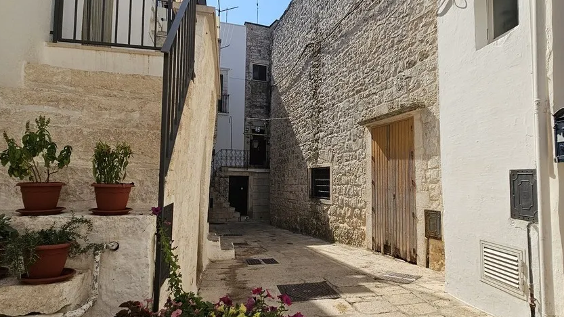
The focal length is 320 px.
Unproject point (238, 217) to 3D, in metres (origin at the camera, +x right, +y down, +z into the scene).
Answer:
(-1.78, 2.54, 13.88)

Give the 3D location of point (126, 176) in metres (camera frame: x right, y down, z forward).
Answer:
(-1.09, 0.13, 2.42)

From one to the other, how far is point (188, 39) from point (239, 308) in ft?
7.54

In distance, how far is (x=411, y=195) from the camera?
211 inches

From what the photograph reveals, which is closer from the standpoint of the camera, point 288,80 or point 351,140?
point 351,140

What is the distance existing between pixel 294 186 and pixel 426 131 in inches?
255

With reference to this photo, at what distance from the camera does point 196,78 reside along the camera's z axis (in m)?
3.50

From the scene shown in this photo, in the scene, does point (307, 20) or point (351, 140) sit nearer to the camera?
point (351, 140)

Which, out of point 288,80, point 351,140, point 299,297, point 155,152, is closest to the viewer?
point 155,152

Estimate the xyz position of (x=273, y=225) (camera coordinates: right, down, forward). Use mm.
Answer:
(-269, 2697, 12861)

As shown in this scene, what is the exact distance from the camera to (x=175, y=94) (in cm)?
230

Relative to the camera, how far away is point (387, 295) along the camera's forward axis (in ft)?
12.0

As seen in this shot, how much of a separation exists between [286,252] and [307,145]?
441 centimetres

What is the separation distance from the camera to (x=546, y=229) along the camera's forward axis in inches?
95.9

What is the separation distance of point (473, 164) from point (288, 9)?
10890mm

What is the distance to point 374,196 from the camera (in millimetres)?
6505

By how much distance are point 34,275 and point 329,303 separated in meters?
2.75

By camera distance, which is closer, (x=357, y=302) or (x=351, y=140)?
(x=357, y=302)

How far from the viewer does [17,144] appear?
2.58 meters

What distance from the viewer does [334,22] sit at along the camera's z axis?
8716 millimetres

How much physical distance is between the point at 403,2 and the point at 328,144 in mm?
3966

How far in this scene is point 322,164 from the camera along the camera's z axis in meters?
9.19

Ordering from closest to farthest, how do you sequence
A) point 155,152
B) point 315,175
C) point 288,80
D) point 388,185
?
1. point 155,152
2. point 388,185
3. point 315,175
4. point 288,80
